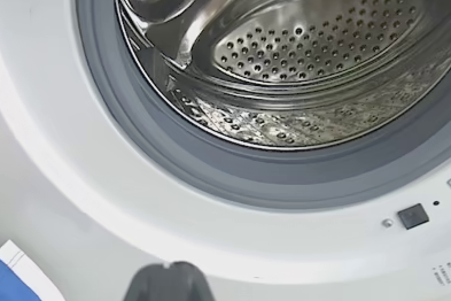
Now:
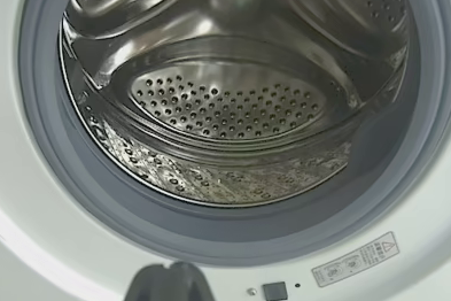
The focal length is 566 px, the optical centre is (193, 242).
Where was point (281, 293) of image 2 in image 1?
[421, 216]
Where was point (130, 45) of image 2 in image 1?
[201, 15]
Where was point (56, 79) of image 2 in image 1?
[130, 72]
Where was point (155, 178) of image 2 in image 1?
[261, 138]
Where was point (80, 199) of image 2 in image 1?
[185, 178]
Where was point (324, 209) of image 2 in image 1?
[442, 112]
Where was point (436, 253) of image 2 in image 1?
out of view
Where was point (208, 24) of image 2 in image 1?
out of view
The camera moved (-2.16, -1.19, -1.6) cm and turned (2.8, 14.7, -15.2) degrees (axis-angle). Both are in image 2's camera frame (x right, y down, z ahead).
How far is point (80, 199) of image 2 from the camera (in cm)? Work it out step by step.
In image 1: (185, 178)
Lens distortion: small
Corrected for the turn = (185, 178) rotated by (-2.8, -14.7, 15.2) degrees = (52, 185)
Shift in x = 52 - 80 = -28 px
Pixels from centre = 52 - 193 = -141 px
Depth = (focal length × move right - pixels from centre × move ahead) / shift = (566 × (-2.16) - (-141) × (-1.6)) / (-28) = (-1222.56 - 225.6) / (-28) = -1448.16 / (-28) = 51.7 cm
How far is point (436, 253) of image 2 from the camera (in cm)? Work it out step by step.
In image 1: out of view, so can't triangulate
Estimated depth ≈ 50.9 cm
